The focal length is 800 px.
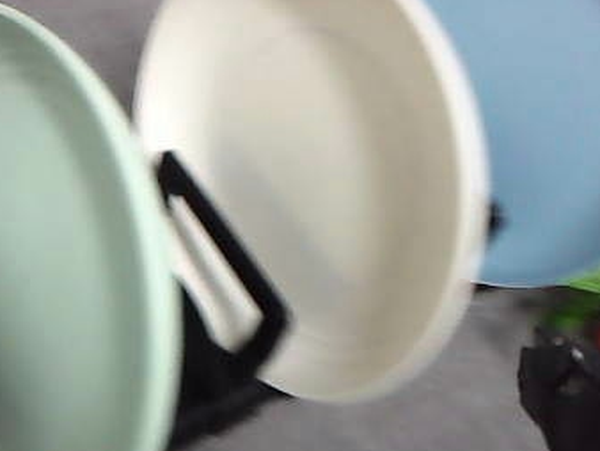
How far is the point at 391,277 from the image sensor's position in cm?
32.6

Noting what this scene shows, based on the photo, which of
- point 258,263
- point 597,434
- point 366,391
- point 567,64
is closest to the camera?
point 597,434

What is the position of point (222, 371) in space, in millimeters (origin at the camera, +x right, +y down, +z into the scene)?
(-37, 69, 383)

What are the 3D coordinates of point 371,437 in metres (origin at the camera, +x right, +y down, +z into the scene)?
(0.036, 0.107, 0.416)

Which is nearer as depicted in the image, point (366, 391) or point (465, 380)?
point (366, 391)

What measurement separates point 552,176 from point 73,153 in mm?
272

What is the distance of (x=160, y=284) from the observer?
0.23 meters

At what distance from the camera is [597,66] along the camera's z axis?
43.2 centimetres

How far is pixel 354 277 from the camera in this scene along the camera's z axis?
1.174 ft

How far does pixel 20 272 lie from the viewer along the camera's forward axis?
30.4 centimetres

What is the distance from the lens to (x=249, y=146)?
0.40 metres

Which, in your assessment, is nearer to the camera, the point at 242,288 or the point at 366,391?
the point at 366,391

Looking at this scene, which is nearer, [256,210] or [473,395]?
[256,210]

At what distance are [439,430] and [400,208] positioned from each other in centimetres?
16.0

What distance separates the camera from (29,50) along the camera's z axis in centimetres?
27.0

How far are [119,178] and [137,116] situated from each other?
0.583 ft

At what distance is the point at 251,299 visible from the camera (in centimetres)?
36.4

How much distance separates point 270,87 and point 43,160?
0.13 meters

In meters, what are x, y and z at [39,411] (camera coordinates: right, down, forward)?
(-0.096, 0.068, 0.296)

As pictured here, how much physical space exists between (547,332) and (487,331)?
0.04 metres

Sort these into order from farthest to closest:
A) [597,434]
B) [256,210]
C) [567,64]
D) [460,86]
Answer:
[567,64]
[256,210]
[460,86]
[597,434]

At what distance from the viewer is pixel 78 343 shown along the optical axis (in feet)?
0.91

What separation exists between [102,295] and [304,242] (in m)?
0.14
